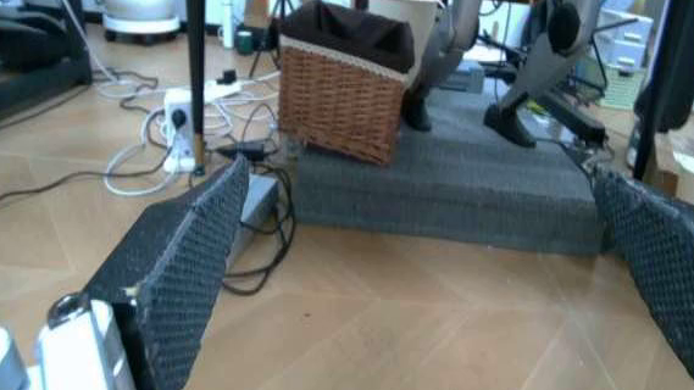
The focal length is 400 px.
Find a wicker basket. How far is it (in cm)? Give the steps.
Position in the image: (340, 101)
Edge pixels: (281, 84), (397, 120)
Size in pixels = √((397 - 281)² + (120 - 84)²) = 121 px
Actual size ≈ 28.5 cm
Distance = focal length · actual size / size in pixels = 400 · 28.5 / 121 = 94.2 cm
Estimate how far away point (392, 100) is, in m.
0.927
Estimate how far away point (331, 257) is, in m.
0.869
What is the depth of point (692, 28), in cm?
107.7
